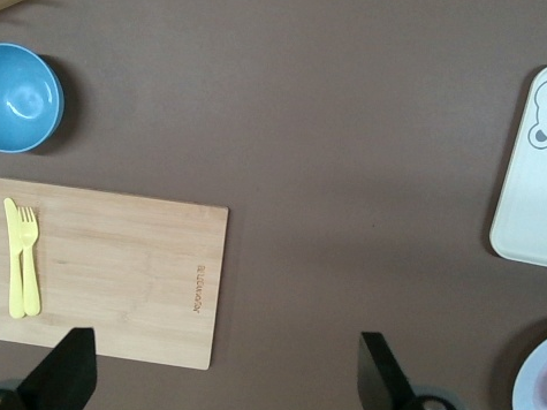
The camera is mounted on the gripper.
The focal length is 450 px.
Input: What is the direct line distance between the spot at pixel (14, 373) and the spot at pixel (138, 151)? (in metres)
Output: Roughly 0.388 meters
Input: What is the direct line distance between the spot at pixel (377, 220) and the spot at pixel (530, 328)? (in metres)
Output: Roughly 0.275 meters
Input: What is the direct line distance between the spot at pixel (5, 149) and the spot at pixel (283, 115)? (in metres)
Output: Roughly 0.364 meters
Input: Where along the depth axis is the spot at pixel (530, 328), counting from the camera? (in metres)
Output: Roughly 0.656 meters
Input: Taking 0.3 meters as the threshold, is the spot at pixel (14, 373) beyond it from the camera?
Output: Yes
